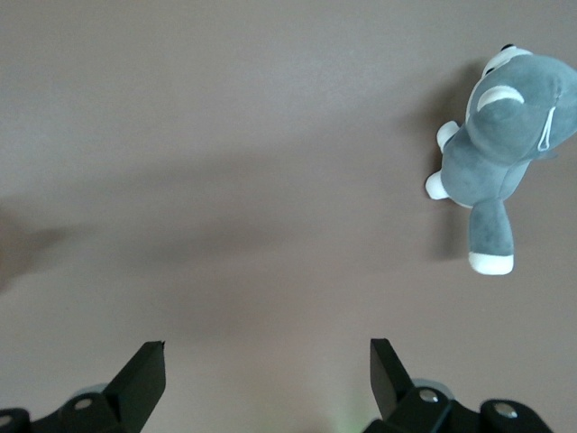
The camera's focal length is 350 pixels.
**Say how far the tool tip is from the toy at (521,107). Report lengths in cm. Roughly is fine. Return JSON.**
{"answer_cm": 35}

